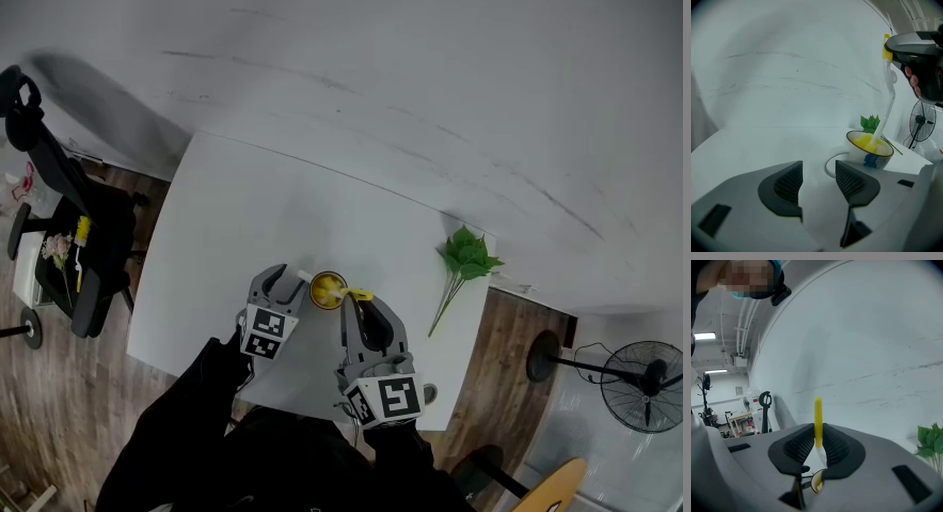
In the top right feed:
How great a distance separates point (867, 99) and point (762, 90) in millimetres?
608

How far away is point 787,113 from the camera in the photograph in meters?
0.318

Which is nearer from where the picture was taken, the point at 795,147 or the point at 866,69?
the point at 795,147

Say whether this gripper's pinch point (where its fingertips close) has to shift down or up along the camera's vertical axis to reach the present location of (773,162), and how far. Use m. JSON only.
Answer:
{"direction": "down", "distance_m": 0.047}

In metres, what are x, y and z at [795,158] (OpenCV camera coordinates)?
(-0.063, 0.094, 0.206)

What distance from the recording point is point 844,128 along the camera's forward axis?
0.437 metres

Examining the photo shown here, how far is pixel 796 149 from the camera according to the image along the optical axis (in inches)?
9.40

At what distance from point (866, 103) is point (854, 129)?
20.4 cm

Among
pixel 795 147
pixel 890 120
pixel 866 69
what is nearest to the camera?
pixel 795 147

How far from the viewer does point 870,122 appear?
37.3 cm

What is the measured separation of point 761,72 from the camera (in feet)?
0.724

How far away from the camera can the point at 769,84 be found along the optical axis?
9.86 inches

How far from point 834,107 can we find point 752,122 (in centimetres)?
40.7

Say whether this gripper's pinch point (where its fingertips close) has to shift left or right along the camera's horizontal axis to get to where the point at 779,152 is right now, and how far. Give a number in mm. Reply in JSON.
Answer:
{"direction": "left", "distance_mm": 130}

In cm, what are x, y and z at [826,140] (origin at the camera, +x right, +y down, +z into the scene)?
(3.8, 6.1, 30.8)

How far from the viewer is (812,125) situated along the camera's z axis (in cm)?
37.7

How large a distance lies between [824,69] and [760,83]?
277 mm

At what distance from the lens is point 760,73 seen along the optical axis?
22.0 centimetres

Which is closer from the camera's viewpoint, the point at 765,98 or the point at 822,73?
the point at 765,98

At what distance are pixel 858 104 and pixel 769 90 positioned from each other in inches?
19.16

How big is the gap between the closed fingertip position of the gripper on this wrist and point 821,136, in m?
0.218

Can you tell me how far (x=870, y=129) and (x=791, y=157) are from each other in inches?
16.13

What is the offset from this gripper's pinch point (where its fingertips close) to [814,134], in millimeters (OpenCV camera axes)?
(-25, -13, 223)

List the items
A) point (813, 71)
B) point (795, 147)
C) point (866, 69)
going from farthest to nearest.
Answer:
point (866, 69), point (813, 71), point (795, 147)

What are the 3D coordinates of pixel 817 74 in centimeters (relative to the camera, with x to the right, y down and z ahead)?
(0.1, -23.1, 29.5)

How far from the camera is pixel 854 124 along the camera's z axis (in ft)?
1.562
